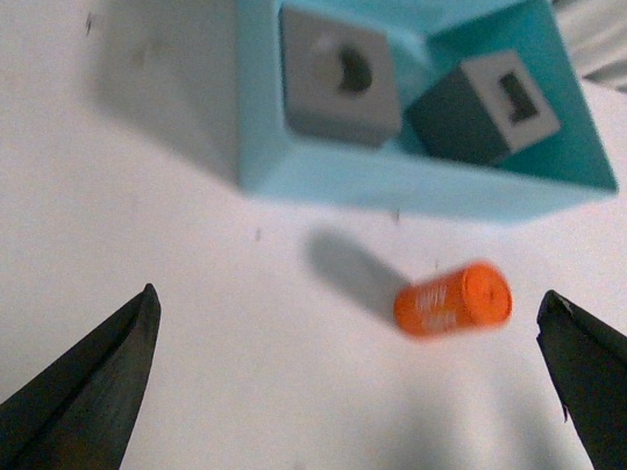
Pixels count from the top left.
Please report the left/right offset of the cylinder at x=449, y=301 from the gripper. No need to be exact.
Right: 10 centimeters.
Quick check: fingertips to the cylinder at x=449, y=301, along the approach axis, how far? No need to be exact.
16 centimeters.
